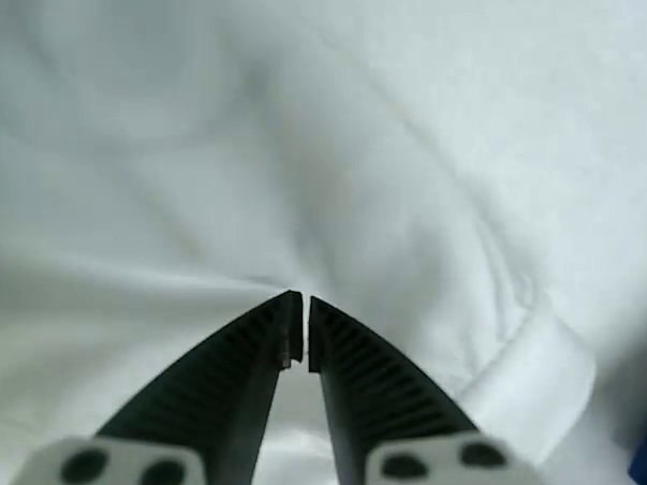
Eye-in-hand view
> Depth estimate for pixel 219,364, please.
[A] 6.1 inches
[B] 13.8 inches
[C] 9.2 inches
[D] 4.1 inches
[D]
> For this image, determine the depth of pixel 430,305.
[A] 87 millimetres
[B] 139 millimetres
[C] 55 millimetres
[B]
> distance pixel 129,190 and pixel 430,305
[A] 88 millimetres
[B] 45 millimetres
[A]
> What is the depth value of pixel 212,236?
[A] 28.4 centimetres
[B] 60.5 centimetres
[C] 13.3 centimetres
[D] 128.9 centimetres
[C]
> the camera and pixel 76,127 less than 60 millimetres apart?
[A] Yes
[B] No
[B]
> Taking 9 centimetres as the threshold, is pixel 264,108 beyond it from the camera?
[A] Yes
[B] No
[A]
